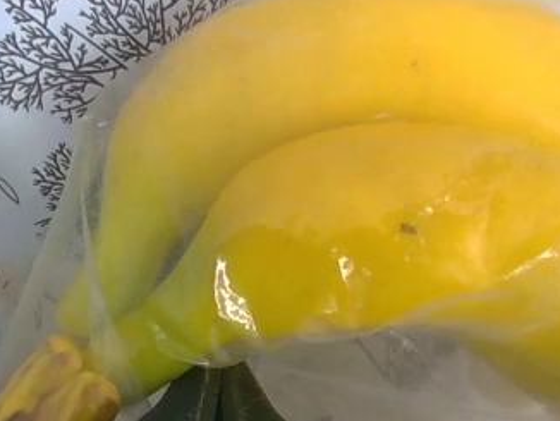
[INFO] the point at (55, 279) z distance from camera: 14.7 centimetres
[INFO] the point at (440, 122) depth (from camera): 12.6 centimetres
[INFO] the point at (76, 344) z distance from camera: 11.8 centimetres
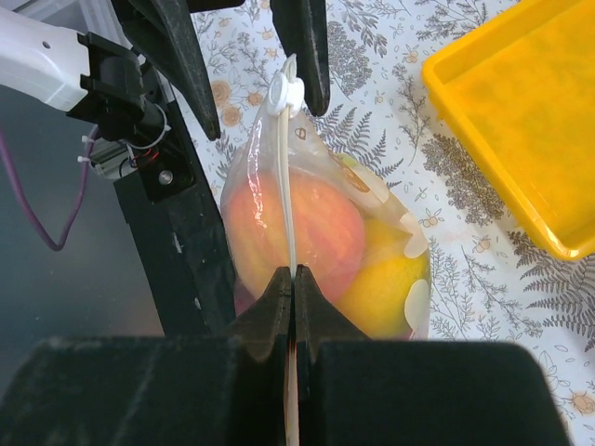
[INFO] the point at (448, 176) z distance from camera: 42.3 centimetres
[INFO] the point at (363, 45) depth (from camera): 46.5 centimetres
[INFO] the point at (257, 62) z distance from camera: 49.0 centimetres
